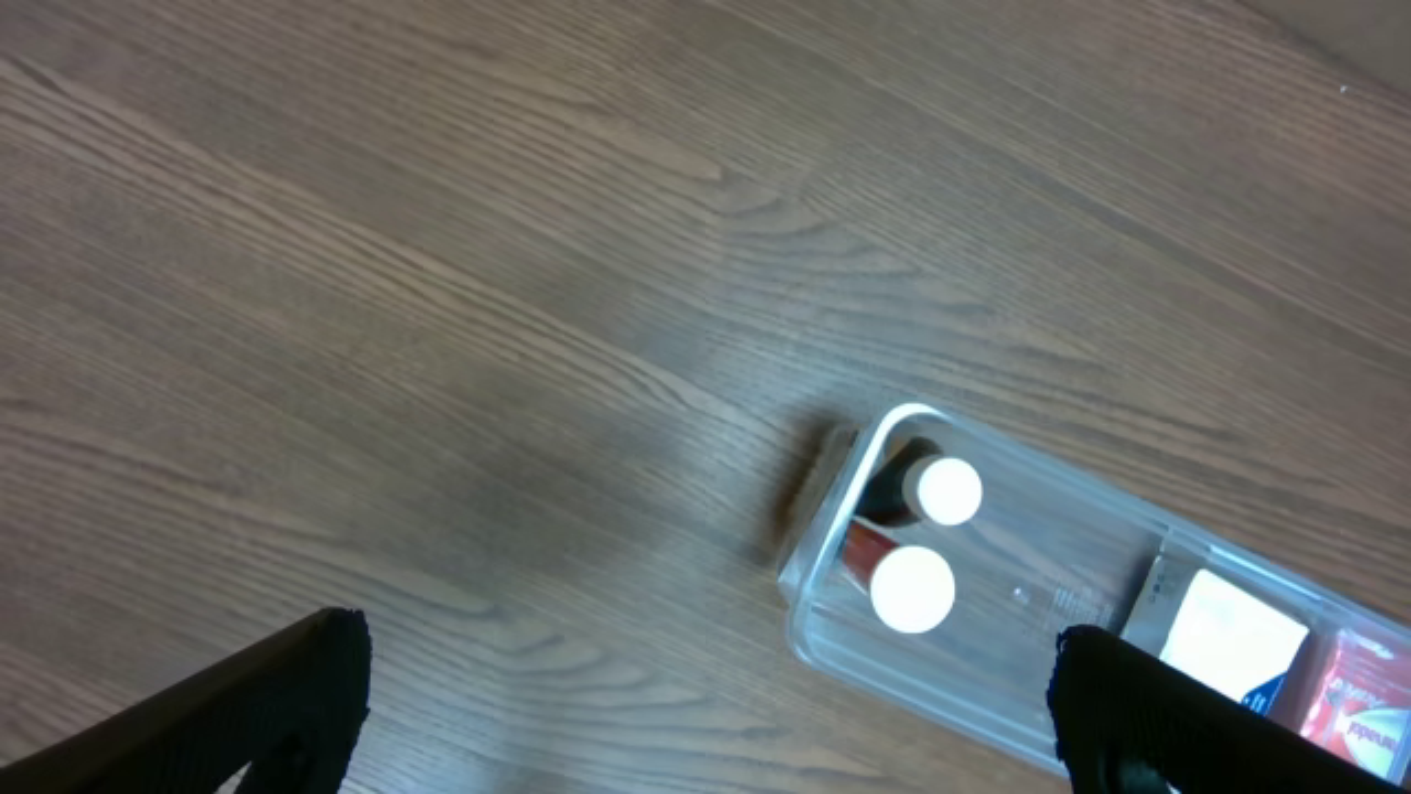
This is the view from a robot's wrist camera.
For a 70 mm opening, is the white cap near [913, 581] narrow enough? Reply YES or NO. YES.
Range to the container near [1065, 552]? The depth is 440 mm.
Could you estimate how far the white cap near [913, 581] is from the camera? The white cap near [913, 581] sits about 283 mm away.
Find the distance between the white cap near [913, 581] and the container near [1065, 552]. Roughly 211 mm.
